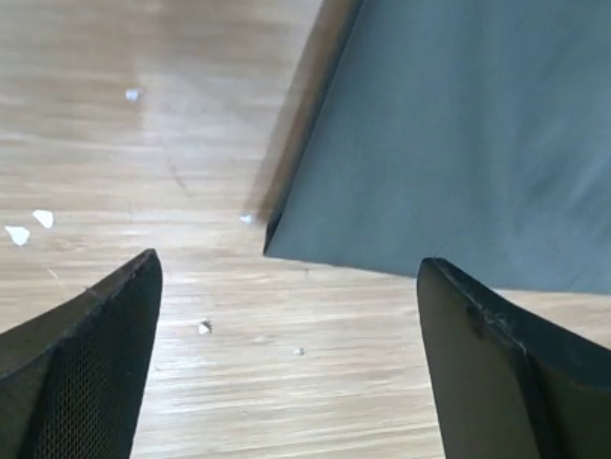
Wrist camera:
### Report the depth value at the spot at pixel [450, 0].
Options: 8.7 centimeters | 17.4 centimeters
17.4 centimeters

### From this vantage point, how far off is the spot at pixel [112, 146]?
Options: 36.5 centimeters | 8.7 centimeters | 17.8 centimeters
17.8 centimeters

### What's the distance between the spot at pixel [112, 146] and the spot at pixel [20, 106]?
Options: 6.0 centimeters | 2.8 centimeters
2.8 centimeters

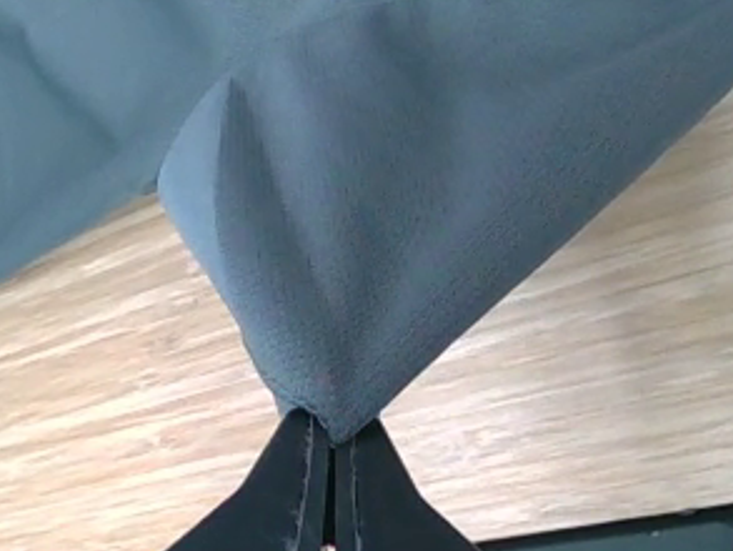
### Report the depth value at the spot at pixel [634, 264].
Options: 26.2 centimeters | 17.9 centimeters
26.2 centimeters

### From this vantage point, how far off is the spot at pixel [614, 517]?
Options: 15.5 centimeters | 27.4 centimeters
27.4 centimeters

### What's the distance between the spot at pixel [634, 264] and the spot at pixel [296, 259]?
Options: 17.6 centimeters | 8.7 centimeters | 12.4 centimeters
12.4 centimeters

